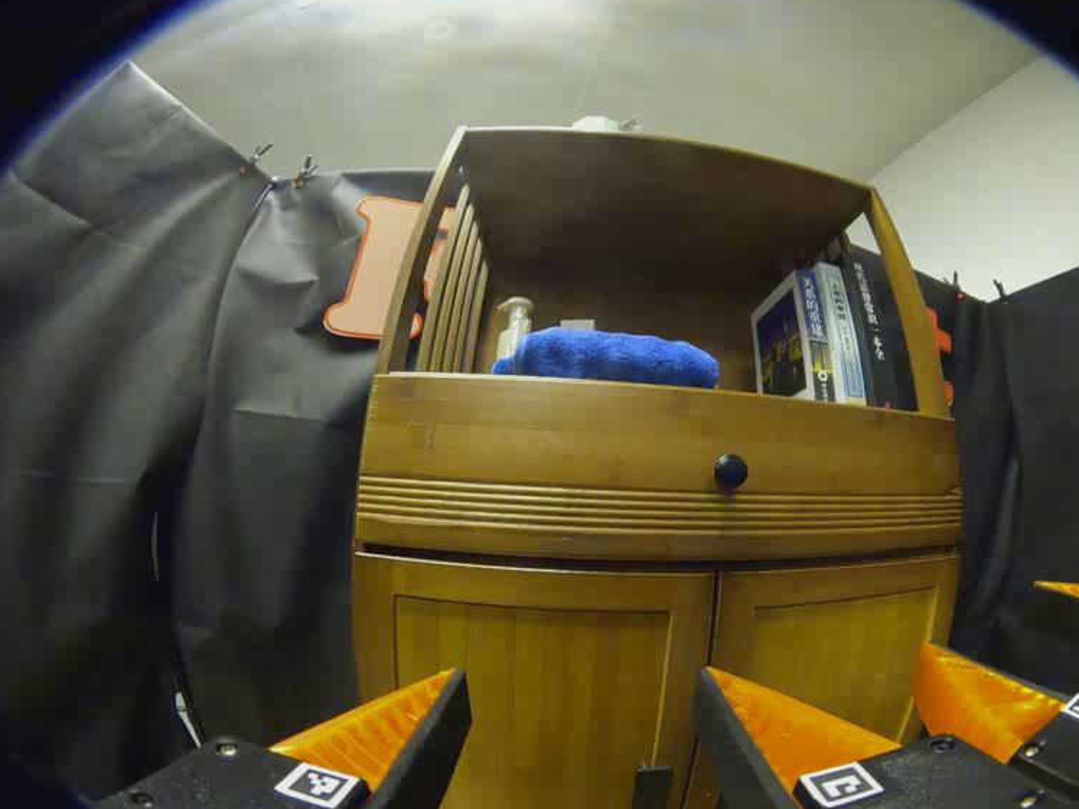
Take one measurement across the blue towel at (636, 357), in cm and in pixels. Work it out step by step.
Real size: about 16.5 cm
Edge pixels: (521, 350), (716, 363)
Size in the image = sqrt((716 - 521)^2 + (363 - 350)^2) = 195 px
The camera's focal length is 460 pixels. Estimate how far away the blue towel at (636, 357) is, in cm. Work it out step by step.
Distance = focal length * real size / size in the image = 460 * 16.5 / 195 = 38.9 cm
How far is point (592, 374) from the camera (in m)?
0.36
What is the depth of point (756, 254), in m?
0.63
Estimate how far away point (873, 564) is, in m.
0.33
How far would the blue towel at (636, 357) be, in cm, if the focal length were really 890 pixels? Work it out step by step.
Distance = focal length * real size / size in the image = 890 * 16.5 / 195 = 75.3 cm
